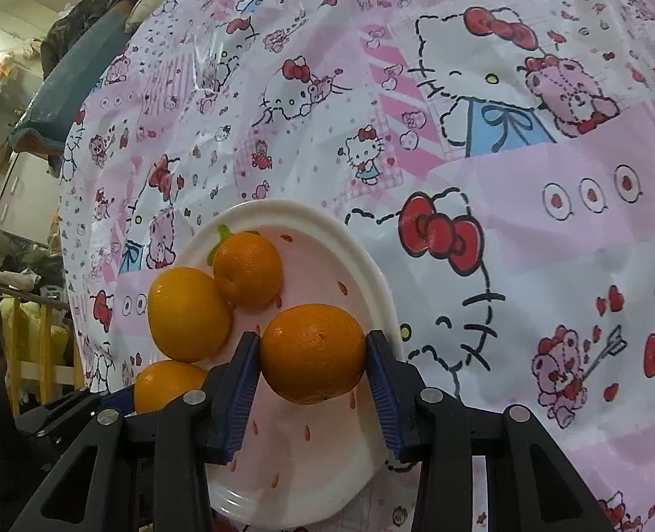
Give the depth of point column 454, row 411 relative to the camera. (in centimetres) That's 6.8 centimetres.
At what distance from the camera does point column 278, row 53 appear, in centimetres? About 22.3 centimetres from the camera.
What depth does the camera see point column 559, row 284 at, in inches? It's 4.0 inches away.
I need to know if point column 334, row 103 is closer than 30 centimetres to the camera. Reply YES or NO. YES
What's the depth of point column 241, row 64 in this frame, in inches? Somewhere near 9.7 inches.
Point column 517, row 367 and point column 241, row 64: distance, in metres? It comes to 0.328 metres.
